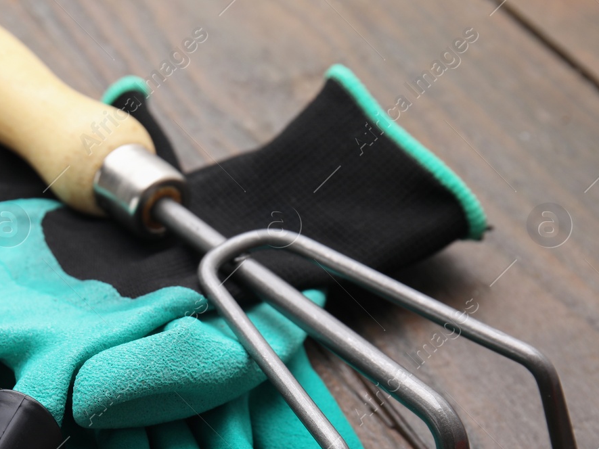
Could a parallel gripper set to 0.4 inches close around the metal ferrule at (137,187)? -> No.
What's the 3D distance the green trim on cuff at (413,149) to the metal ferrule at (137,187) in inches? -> 3.7 inches.
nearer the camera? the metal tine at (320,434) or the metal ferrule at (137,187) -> The metal tine.
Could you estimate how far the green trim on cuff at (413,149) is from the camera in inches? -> 14.1 inches.
